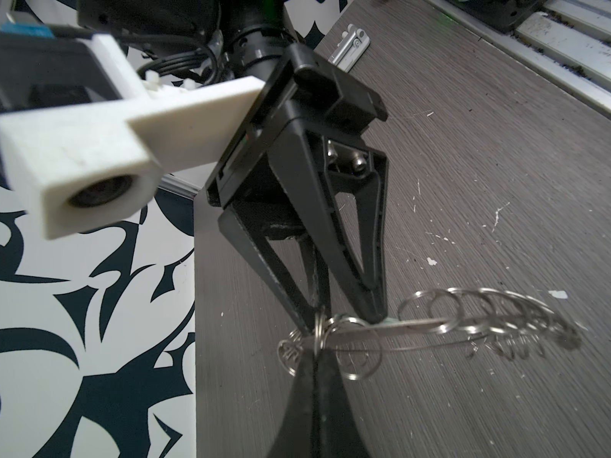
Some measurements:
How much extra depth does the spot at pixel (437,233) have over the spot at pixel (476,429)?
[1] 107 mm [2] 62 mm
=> 2
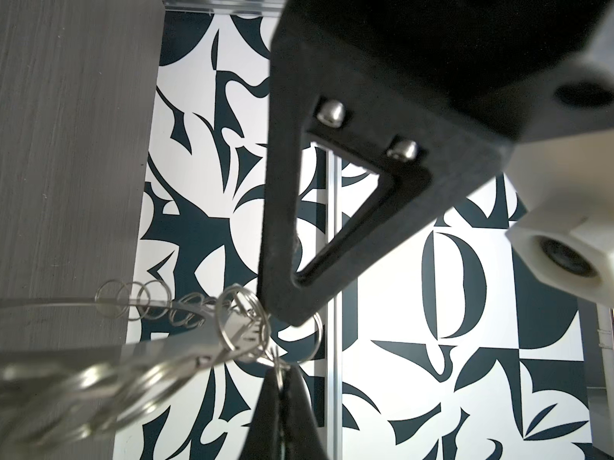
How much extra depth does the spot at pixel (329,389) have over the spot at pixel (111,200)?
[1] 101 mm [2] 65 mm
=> 1
